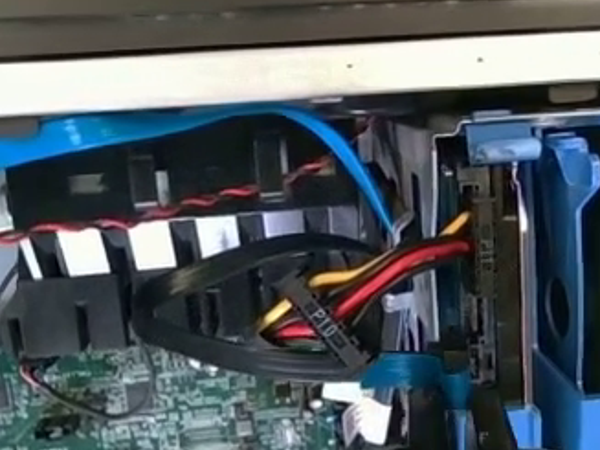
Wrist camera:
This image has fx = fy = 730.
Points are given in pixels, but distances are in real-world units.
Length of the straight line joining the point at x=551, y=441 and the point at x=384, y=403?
7.2 centimetres
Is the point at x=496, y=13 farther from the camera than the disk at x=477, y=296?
No
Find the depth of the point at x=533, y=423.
18.4 centimetres
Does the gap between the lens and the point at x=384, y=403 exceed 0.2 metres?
Yes
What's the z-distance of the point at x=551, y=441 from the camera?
20.3 centimetres
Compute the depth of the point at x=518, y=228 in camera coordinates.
17.9 centimetres
